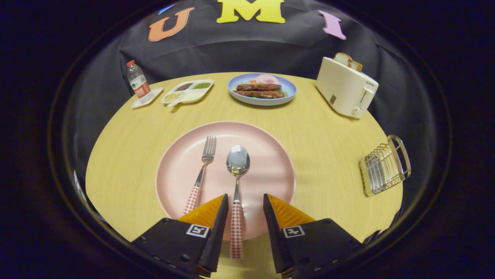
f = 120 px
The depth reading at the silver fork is 19.5 centimetres.
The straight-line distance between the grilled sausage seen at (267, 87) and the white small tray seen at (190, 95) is 22.5 centimetres.
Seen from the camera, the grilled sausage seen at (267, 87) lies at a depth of 29.9 centimetres.
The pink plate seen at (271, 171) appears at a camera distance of 18.3 centimetres.
